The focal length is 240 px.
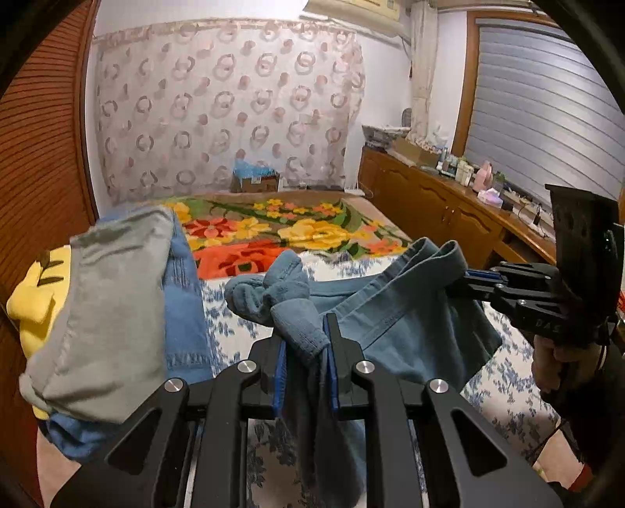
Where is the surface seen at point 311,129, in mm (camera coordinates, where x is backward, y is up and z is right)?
(-1831, 1126, 40)

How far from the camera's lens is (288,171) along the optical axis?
198.7cm

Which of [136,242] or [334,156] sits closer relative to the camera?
[136,242]

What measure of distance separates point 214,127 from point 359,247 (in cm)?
146.2

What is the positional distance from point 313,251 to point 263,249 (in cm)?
19.0

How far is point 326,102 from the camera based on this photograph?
1.72m

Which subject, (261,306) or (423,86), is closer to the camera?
(261,306)

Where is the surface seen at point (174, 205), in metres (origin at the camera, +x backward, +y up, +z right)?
(-1.093, 0.296, -0.680)

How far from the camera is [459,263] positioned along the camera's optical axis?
162 mm

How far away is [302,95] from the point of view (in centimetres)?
163.0

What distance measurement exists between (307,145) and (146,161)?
1.35 m

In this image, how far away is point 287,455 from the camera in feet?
0.56

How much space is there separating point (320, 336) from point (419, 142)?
6.921 feet

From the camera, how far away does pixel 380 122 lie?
197.4 cm

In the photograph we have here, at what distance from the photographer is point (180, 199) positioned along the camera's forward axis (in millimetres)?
1155

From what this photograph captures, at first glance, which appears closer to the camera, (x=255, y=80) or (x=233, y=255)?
(x=233, y=255)

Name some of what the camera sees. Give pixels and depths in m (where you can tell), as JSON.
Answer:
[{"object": "teal pants", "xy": [394, 313], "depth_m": 0.169}, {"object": "bed", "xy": [507, 391]}]

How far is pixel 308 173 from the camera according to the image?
6.723 ft
